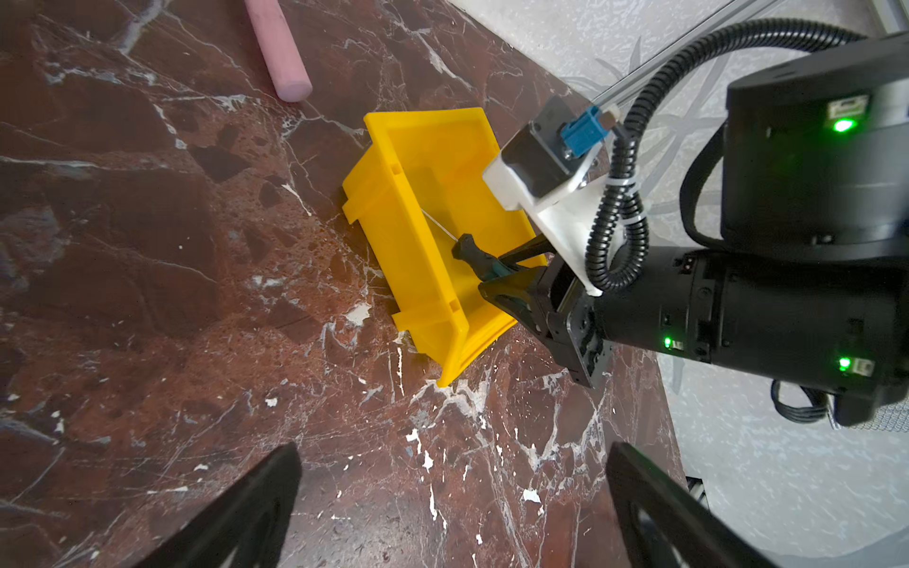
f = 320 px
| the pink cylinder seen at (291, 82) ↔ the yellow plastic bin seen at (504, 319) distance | 0.239 m. |
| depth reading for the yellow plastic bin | 0.282 m. |
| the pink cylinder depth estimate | 0.232 m. |
